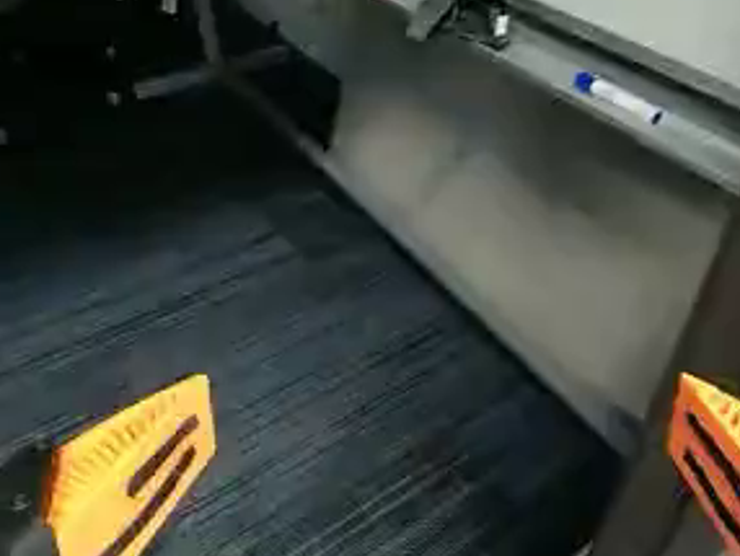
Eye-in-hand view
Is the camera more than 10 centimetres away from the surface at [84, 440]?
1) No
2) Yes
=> 2) Yes
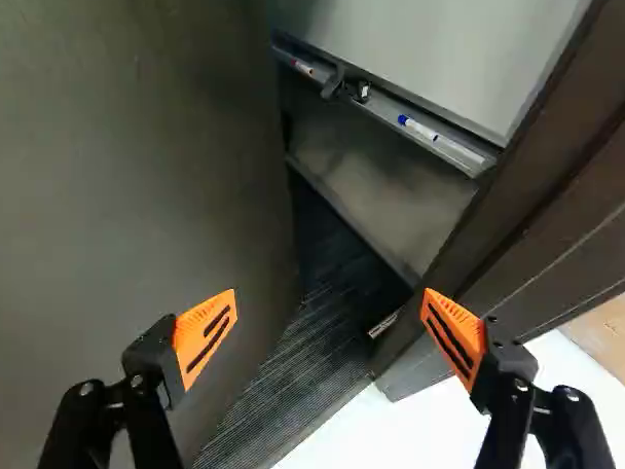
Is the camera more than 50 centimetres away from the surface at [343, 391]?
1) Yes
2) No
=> 1) Yes
